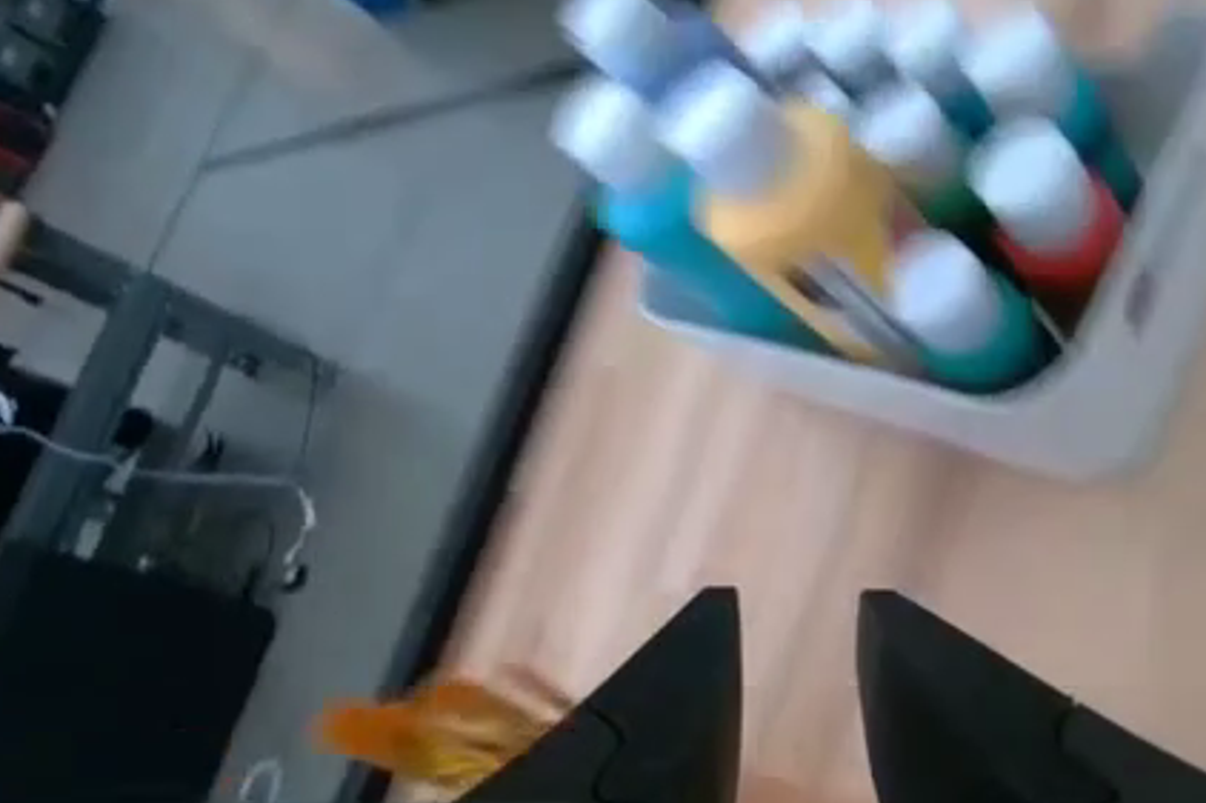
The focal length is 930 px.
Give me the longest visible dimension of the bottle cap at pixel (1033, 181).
39mm
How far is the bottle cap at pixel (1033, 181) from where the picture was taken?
249mm
